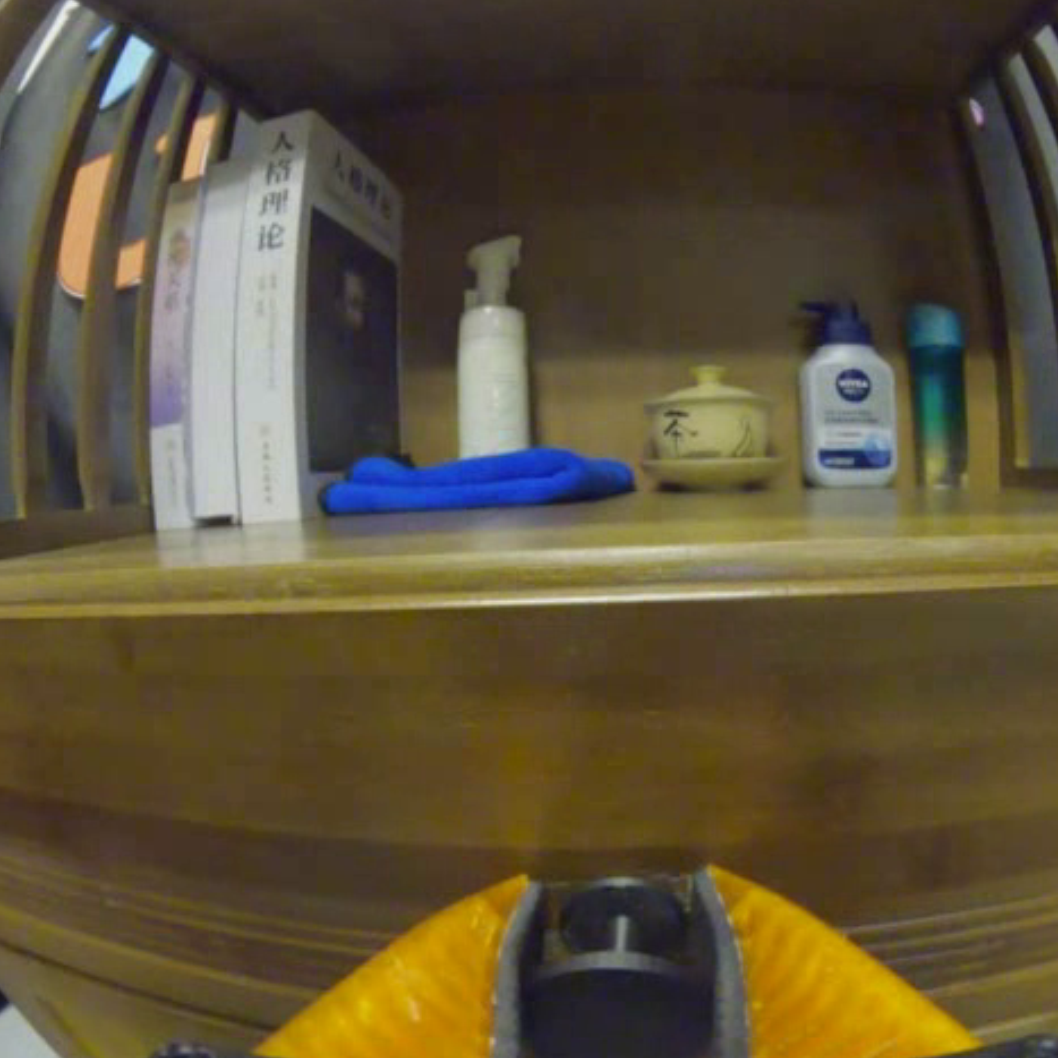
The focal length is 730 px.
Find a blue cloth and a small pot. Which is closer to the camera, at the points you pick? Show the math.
Blue cloth: pixel (542, 474), depth ~ 34.7 cm
Small pot: pixel (712, 417), depth ~ 39.5 cm
Depths: 34.7 < 39.5
Closer: blue cloth
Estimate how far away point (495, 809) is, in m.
0.14
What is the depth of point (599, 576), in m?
0.14
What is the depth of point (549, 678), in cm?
13.4
